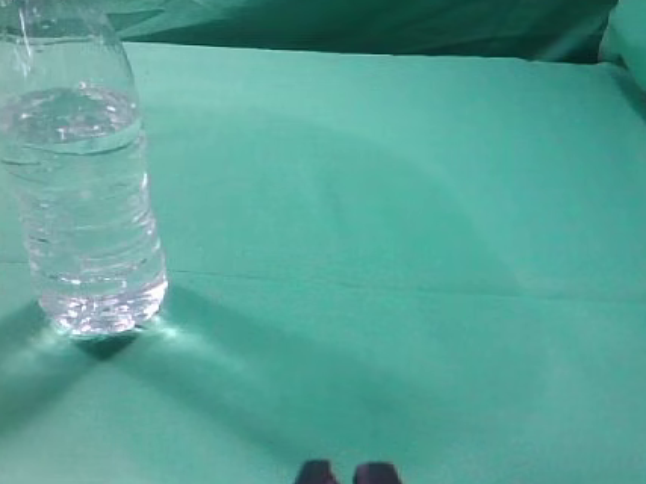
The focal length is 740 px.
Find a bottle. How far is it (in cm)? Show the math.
Location: (67, 123)
Edges: (0, 155), (141, 128)
Span in the image = √((141 - 0)² + (155 - 128)²) = 144 px
True span ≈ 5.5 cm
Distance = focal length · true span / span in the image = 740 · 5.5 / 144 = 28.3 cm
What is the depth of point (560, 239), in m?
0.430
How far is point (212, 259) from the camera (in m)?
0.408
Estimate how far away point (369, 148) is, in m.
0.518
